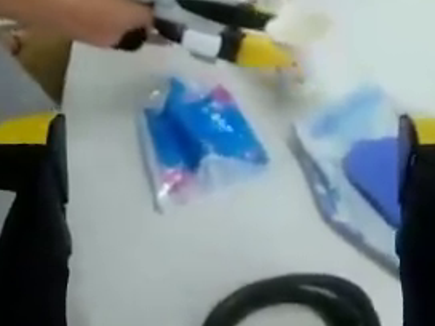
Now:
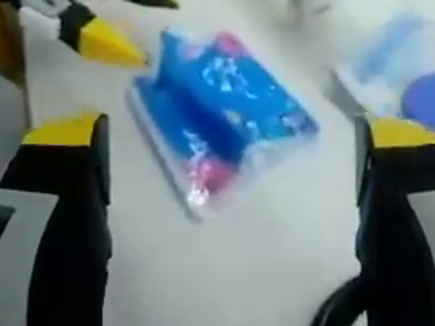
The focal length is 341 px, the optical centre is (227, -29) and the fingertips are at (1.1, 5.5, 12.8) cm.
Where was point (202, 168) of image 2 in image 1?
[175, 177]
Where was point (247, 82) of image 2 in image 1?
[226, 123]
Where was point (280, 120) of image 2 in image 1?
[243, 153]
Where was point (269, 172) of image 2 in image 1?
[224, 188]
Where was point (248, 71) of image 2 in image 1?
[230, 116]
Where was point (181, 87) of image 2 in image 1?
[177, 119]
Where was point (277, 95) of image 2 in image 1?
[246, 135]
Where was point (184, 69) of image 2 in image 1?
[182, 108]
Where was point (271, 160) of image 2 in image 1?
[228, 180]
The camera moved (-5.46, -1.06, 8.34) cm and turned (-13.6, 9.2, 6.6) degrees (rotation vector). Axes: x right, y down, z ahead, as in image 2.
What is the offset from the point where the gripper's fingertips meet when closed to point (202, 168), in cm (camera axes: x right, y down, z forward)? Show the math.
Match in image 1: (175, 177)
Lens distortion: too large to triangulate
Depth by eye ≈ 19.5 cm
Right of the camera ≈ -1.6 cm
Down from the camera ≈ 12.9 cm
From the fingertips = (right, down, depth) − fingertips = (-1.6, 12.9, 19.5) − (1.1, 5.5, 12.8) = (-2.7, 7.4, 6.7) cm
Between the fingers? no
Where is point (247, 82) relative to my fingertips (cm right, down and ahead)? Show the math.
Match in image 1: (226, 123)
Lens distortion: large, but it has little effect on this depth
Without the rotation = (226, 123) rotated by (13.6, -9.2, -6.6) degrees = (185, 37)
Disparity in x = 185 − 247 = -62 px
Pixels from centre = 185 − 227 = -42 px
Depth = (focal length × move right − pixels from centre × move ahead) ÷ disparity = (341 × (-5.46) − (-42) × 8.34) ÷ (-62) = (-1861.86 − (-350.28)) ÷ (-62) = -1511.58 ÷ (-62) = 24.4 cm
Right of the camera ≈ 1.5 cm
Down from the camera ≈ 8.3 cm
From the fingertips = (right, down, depth) − fingertips = (1.5, 8.3, 24.4) − (1.1, 5.5, 12.8) = (0.4, 2.8, 11.6) cm
Between the fingers? no
